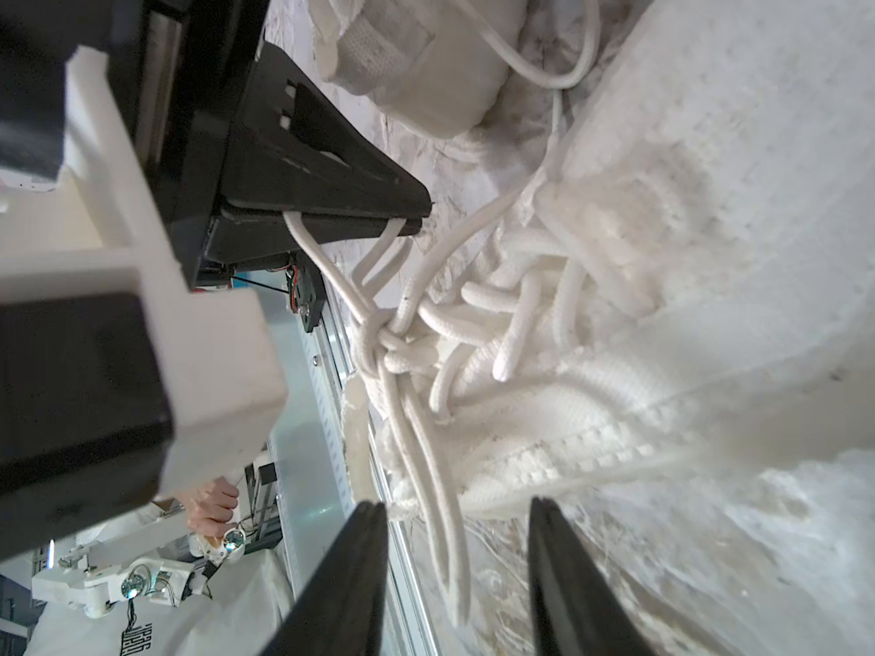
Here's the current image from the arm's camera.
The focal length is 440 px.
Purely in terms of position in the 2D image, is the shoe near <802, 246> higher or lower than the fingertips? The shoe near <802, 246> is higher in the 2D image.
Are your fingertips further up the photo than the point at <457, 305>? No.
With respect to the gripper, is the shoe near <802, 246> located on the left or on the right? It's right for the shoe near <802, 246>.
